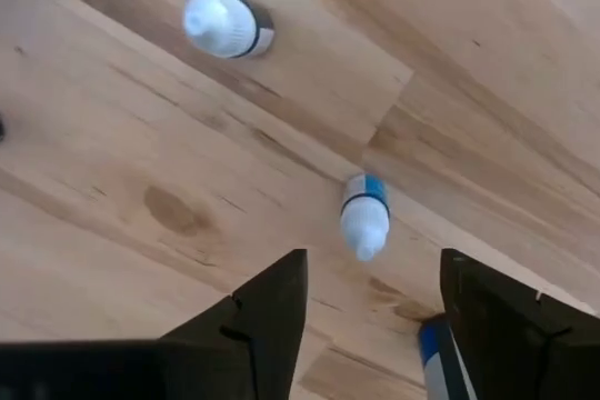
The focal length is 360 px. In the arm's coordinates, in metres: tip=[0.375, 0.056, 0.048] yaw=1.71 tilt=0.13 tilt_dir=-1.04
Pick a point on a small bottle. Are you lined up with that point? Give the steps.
Small bottle: at (366, 210)
Spot straight below the gripper: (379, 243)
Gap right in the image ≈ -0.005 m
Gap up in the image ≈ 0.008 m
Image right, in the arm's axes = (cos(yaw), sin(yaw)) = (cos(1.71), sin(1.71)) = (-0.139, 0.990)
Image up, in the arm's axes = (-sin(yaw), cos(yaw)) = (-0.990, -0.139)
Move = gap right · image right + gap up · image up = -0.005 · (-0.139, 0.990) + 0.008 · (-0.990, -0.139) = (-0.007, -0.006) m
New position = tip + move = (0.375, 0.056) + (-0.007, -0.006) = (0.368, 0.050) m
Length of the move = √((-0.007)² + (-0.006)²) = 0.009 m
Lined up (within 0.02 m)? 0.009 < 0.02, so yes
